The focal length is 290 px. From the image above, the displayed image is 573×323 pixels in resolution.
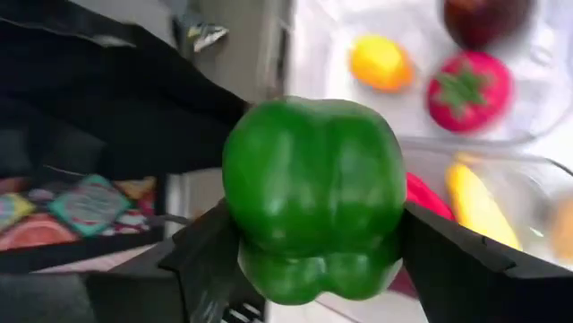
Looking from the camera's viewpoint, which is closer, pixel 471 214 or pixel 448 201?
pixel 471 214

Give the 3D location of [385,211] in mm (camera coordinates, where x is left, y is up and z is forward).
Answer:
(-28, -14, 86)

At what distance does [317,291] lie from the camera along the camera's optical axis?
94 mm

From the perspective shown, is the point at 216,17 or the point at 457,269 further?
the point at 216,17

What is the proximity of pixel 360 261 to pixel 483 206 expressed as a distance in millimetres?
231

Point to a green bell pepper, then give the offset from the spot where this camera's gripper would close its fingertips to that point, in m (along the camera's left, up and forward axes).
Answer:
(312, 192), offset (0.004, 0.011, -0.027)

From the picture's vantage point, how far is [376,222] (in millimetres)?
86

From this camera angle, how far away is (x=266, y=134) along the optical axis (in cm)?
8.6

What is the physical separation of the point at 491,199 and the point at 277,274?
0.851 feet

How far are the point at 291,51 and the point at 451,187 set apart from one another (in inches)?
11.81

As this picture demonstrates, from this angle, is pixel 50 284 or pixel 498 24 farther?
pixel 498 24

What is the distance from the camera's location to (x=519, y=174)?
27.0 cm

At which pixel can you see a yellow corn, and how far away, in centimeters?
(480,201), 26.6 centimeters

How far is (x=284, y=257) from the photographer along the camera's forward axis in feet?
0.30

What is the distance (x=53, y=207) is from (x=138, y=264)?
1448 mm

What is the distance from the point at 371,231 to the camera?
0.283 ft

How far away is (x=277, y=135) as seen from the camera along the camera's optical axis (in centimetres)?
8.5

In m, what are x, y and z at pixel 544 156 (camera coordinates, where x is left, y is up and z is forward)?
(-0.229, 0.008, 0.260)

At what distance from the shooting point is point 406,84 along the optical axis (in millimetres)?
322
